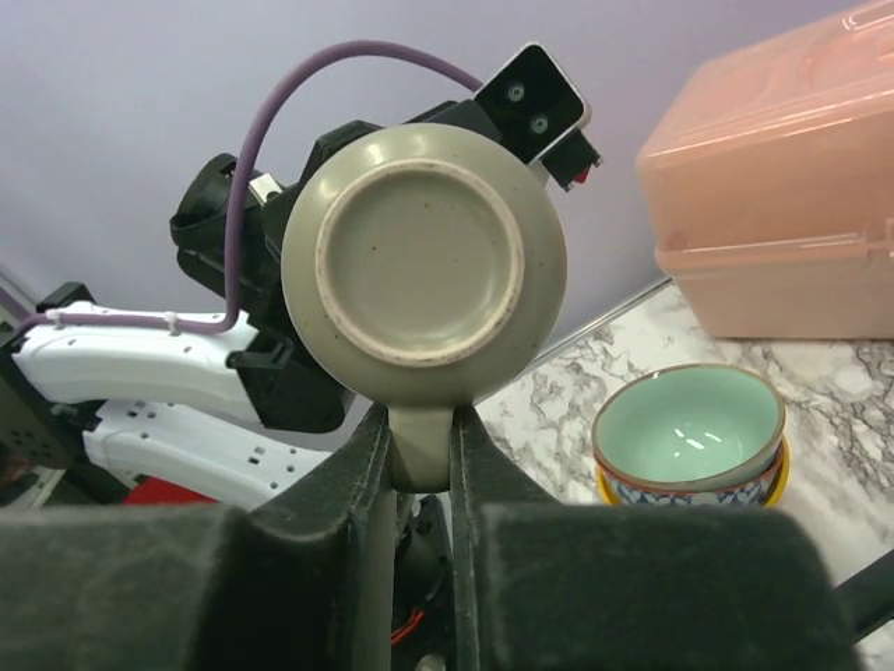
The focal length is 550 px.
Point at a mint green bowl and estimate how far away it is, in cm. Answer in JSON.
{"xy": [685, 427], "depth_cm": 38.6}
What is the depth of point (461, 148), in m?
0.106
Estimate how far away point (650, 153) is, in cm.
44.8
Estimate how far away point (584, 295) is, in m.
0.723
